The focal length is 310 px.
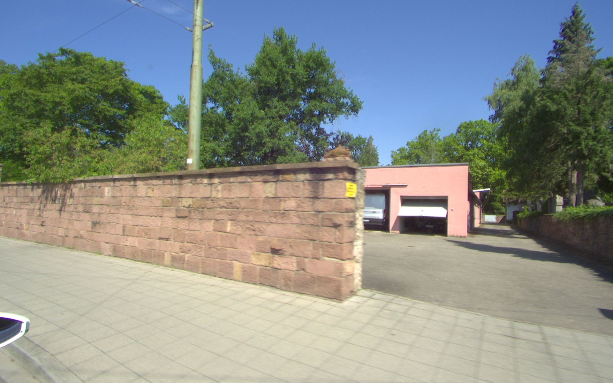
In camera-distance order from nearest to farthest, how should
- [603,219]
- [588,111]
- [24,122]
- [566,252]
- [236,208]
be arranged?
[236,208]
[603,219]
[566,252]
[588,111]
[24,122]

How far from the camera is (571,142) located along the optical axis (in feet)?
51.4

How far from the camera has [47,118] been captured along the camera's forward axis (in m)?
20.4

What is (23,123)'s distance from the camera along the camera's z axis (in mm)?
19483

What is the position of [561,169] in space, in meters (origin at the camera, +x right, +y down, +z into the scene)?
(14.68, -1.52, 18.05)

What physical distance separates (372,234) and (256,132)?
435 inches

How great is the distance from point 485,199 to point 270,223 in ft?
287

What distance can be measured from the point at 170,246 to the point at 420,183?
15800mm

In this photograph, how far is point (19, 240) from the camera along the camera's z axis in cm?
1029

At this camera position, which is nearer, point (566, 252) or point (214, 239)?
point (214, 239)

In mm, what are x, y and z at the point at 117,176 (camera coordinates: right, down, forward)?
(-4624, -486, 7653)

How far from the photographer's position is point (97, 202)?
27.1 feet

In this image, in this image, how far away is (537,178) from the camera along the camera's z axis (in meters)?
19.9

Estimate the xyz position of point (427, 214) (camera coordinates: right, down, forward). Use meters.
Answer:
(7.05, 0.97, 18.34)

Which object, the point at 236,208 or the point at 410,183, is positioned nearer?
the point at 236,208

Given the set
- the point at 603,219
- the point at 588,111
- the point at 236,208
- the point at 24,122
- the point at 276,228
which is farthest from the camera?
the point at 24,122

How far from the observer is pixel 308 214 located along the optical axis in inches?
189

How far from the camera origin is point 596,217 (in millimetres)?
9816

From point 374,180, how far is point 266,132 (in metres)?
9.77

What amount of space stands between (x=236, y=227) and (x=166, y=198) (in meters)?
2.11

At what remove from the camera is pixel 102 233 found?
26.4ft

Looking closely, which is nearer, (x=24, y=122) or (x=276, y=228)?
(x=276, y=228)

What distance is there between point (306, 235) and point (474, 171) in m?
76.2
